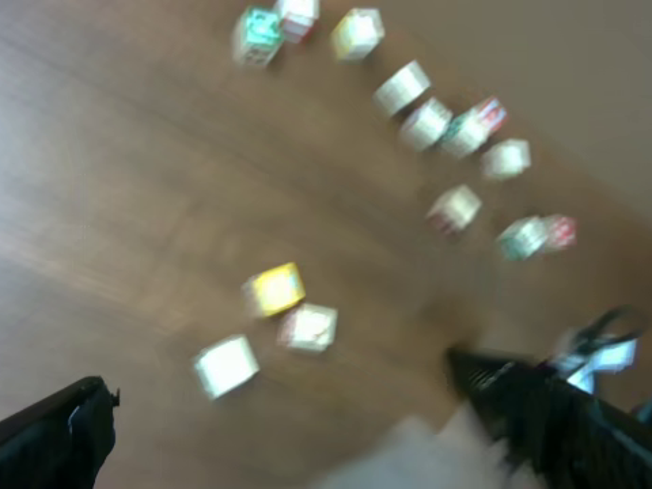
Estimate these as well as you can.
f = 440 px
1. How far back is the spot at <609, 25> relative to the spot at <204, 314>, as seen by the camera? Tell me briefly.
Around 2.2 inches deeper.
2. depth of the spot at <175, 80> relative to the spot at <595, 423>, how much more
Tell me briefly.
Estimated 11.3 inches.
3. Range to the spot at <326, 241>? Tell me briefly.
I'd say 15.7 inches.
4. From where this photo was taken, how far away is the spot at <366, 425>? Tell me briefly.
It's 15.2 inches away.
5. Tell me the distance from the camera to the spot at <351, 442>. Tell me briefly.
14.8 inches from the camera.
